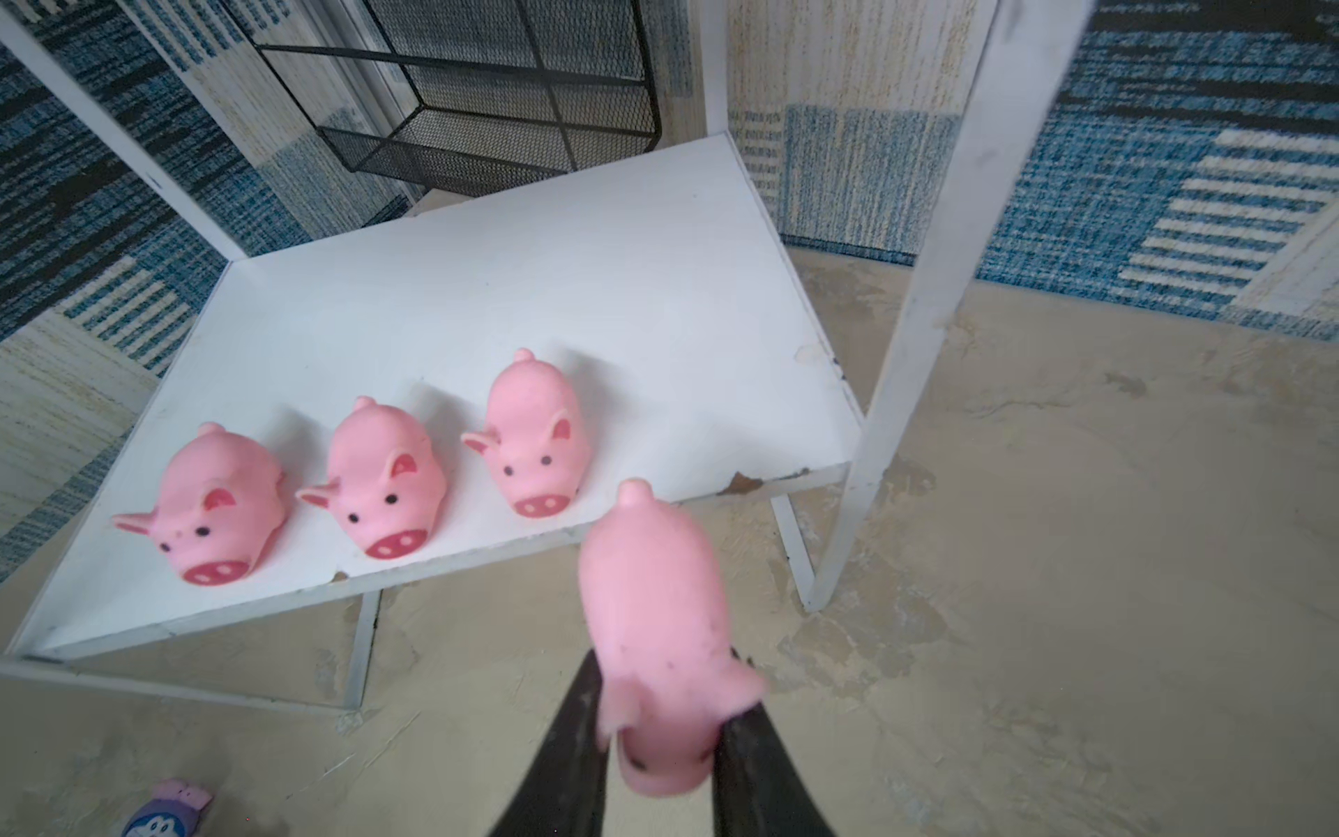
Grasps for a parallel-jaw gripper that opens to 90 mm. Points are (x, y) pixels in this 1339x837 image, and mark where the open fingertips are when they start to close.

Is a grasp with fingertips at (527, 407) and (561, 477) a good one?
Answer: No

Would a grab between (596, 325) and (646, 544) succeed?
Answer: No

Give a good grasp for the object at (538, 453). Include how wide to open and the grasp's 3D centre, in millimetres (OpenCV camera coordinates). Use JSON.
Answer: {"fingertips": [[506, 353], [593, 561]], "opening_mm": 88, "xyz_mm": [-39, 9, 156]}

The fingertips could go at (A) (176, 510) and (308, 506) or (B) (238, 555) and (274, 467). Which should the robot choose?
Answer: A

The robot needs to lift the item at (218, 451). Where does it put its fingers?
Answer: [[194, 654], [303, 402]]

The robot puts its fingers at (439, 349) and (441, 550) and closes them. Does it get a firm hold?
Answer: No

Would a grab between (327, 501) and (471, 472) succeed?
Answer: Yes

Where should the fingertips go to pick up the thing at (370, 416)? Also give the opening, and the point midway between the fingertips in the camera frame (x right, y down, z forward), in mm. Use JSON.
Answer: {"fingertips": [[378, 603], [413, 389]], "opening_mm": 75, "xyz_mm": [-88, 22, 156]}

